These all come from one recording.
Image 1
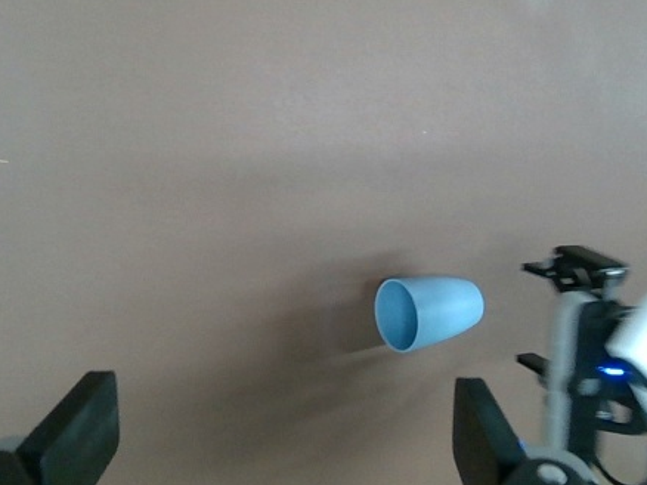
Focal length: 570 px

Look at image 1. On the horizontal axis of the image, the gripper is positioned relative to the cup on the left.
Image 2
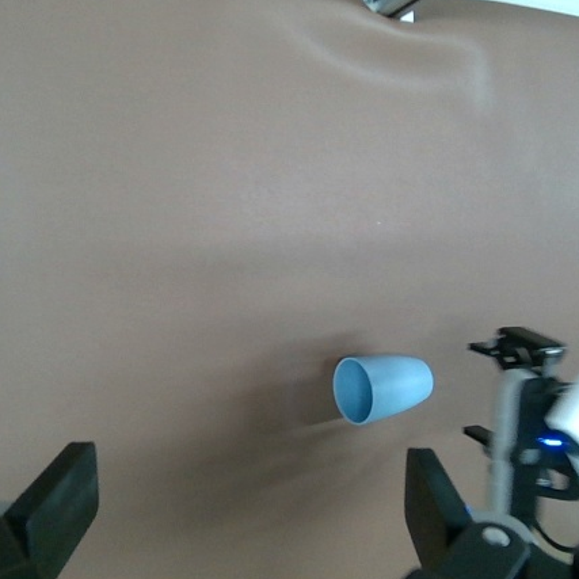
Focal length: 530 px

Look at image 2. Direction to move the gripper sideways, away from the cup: left.
